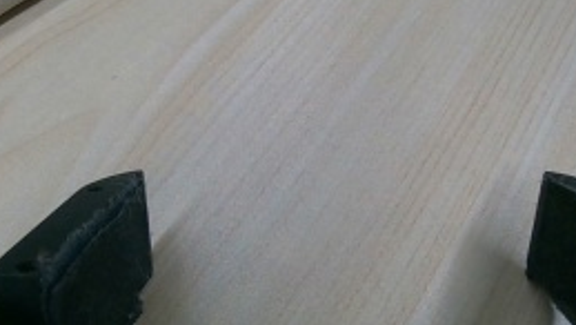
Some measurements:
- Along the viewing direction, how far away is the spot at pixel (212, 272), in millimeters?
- roughly 105 millimeters
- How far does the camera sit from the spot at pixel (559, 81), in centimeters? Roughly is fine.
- roughly 13 centimeters
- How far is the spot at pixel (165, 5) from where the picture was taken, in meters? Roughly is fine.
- roughly 0.14 meters
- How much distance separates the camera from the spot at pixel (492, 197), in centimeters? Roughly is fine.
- roughly 11 centimeters
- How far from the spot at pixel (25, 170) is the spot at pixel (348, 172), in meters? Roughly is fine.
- roughly 0.08 meters
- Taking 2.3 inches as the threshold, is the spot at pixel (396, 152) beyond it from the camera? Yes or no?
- yes
